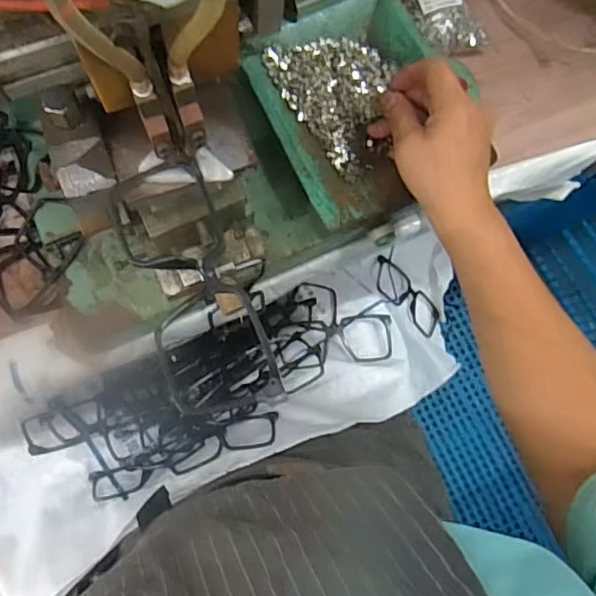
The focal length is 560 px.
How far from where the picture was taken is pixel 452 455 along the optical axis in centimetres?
61.3

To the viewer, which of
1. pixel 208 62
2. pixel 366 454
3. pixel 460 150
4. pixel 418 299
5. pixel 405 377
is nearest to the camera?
pixel 208 62

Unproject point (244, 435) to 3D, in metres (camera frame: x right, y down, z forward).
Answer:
(-0.056, 0.135, 0.577)

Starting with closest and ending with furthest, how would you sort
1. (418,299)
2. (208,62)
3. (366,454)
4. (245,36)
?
(208,62), (245,36), (366,454), (418,299)

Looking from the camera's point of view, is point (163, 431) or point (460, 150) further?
point (163, 431)

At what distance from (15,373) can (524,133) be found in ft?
1.631

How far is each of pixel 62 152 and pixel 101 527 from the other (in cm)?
38.7

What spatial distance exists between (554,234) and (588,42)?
1.867 ft

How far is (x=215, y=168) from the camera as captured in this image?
30.3 centimetres

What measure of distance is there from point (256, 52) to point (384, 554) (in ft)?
1.212

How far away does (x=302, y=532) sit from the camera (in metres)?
0.291

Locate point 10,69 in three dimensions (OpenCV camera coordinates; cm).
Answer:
(-12.2, -9.7, 22.0)

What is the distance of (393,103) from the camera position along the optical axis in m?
0.412

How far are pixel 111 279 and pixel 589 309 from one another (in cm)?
96.7

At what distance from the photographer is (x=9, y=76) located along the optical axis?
224 mm

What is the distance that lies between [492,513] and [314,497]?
0.341m

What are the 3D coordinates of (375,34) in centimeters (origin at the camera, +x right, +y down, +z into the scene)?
(6.5, -22.5, 46.5)

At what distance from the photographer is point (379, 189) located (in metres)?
0.435

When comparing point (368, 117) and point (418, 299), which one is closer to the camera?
point (368, 117)

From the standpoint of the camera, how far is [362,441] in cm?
59.2

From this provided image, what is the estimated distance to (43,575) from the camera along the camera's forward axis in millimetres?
512

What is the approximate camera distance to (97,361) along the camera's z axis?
1.465 feet

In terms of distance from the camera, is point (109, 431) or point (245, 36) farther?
point (109, 431)
